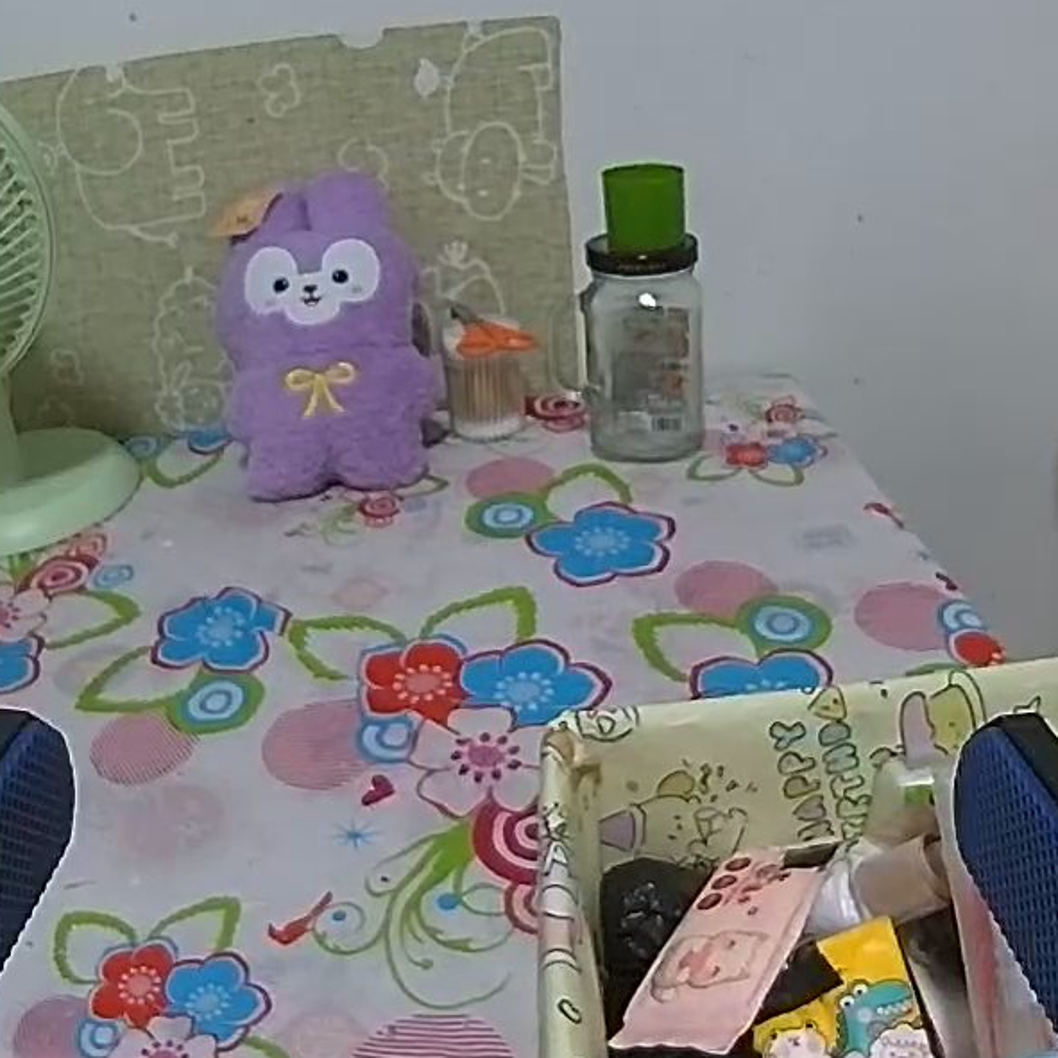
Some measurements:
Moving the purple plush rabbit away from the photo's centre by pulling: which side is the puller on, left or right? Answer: left
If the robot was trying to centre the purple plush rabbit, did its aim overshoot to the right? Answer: yes
